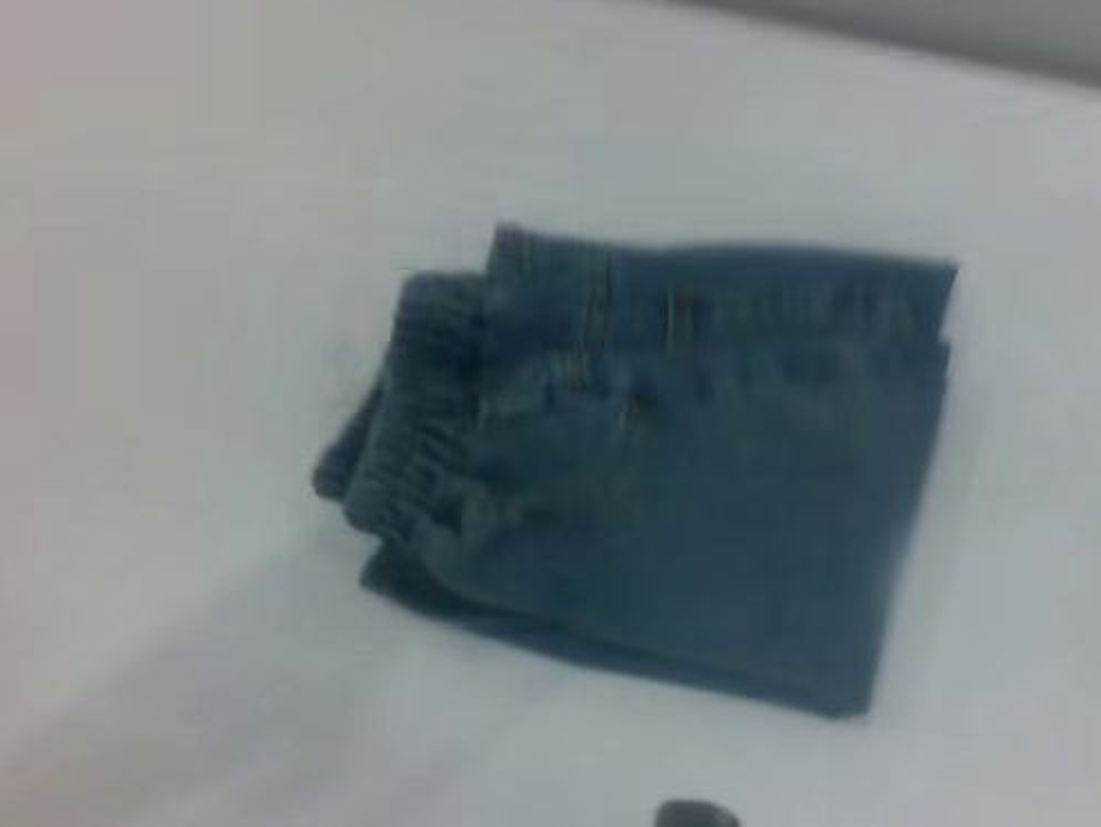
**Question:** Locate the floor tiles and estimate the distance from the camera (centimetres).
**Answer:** I can't spot any floor tiles.

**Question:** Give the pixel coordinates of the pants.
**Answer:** (716,498)

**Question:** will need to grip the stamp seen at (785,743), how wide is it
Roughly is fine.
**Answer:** The camera can't see the stamp from here.

